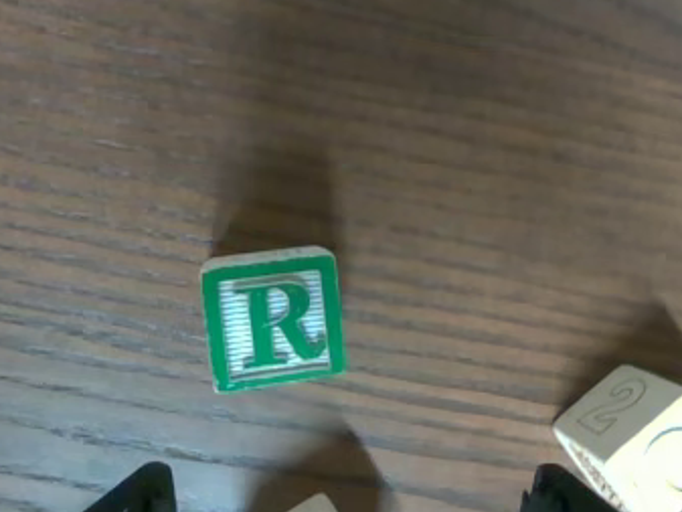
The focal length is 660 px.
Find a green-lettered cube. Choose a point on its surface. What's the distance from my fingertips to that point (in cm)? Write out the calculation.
Where the fingertips would meet: at (340, 502), depth ≈ 9.5 cm
Green-lettered cube: at (272, 296), depth ≈ 14.5 cm
Forward = object depth − fingertip depth = 14.5 − 9.5 = 5.0 cm
Right of the fingertips ≈ -1.6 cm
Down from the fingertips ≈ -2.8 cm
Distance = √(forward² + right² + down²) = √(5.0² + (-1.6)² + (-2.8)²) = 5.9 cm
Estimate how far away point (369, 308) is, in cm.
17.9
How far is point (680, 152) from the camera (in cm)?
19.0
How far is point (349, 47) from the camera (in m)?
0.17
